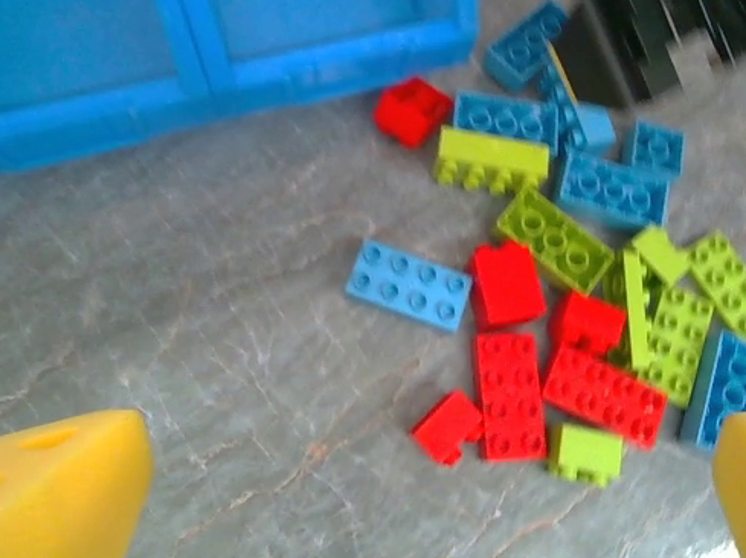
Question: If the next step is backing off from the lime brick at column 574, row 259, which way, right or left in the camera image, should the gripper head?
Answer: left

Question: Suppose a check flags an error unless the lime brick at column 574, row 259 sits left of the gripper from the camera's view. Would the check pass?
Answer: no

